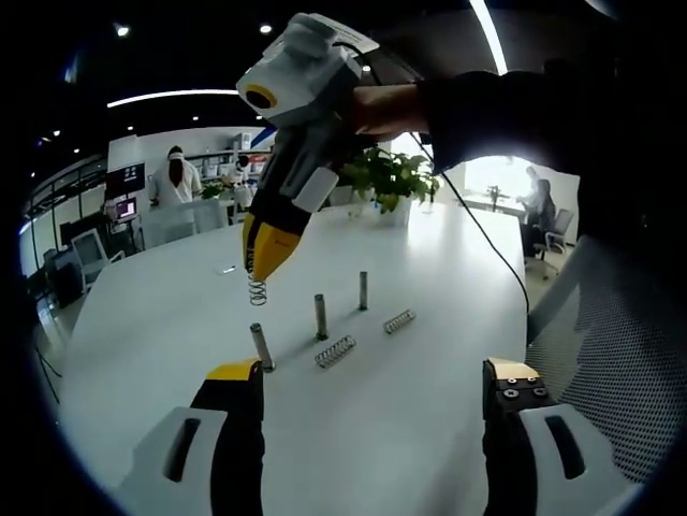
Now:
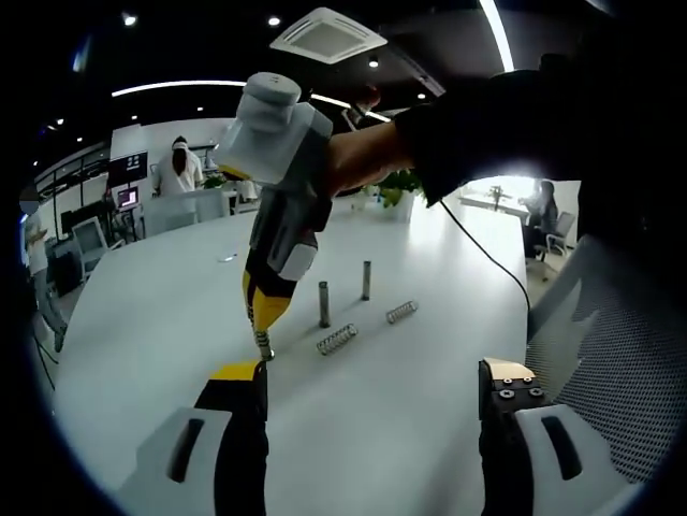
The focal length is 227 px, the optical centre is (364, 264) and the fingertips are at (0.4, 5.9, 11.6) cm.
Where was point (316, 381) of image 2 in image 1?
[314, 393]
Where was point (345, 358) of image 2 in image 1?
[343, 369]
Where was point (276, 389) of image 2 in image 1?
[275, 402]
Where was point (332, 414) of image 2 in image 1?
[330, 425]
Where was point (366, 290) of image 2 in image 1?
[363, 300]
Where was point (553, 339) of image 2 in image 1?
[553, 342]
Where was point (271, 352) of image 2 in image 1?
[271, 363]
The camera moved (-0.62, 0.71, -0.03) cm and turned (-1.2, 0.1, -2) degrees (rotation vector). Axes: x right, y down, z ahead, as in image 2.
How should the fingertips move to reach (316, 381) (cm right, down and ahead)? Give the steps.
Same point in image 1: (314, 393)
Lens distortion: too large to triangulate
Depth ≈ 19.1 cm
Right of the camera ≈ -4.6 cm
Down from the camera ≈ 11.1 cm
From the fingertips = (right, down, depth) - fingertips = (-4.6, 11.1, 19.1) - (0.4, 5.9, 11.6) = (-5.0, 5.2, 7.5) cm
Between the fingers? no
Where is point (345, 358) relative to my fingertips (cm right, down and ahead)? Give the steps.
Same point in image 1: (343, 369)
Lens distortion: small
With the camera's turn undone = (343, 369) rotated by (1.2, -0.1, 2) degrees = (339, 363)
Shift in x = 339 - 345 = -6 px, too small to triangulate
Depth ≈ 22.3 cm
Right of the camera ≈ -2.0 cm
Down from the camera ≈ 9.9 cm
From the fingertips = (right, down, depth) - fingertips = (-2.0, 9.9, 22.3) - (0.4, 5.9, 11.6) = (-2.4, 4.0, 10.7) cm
Between the fingers? no
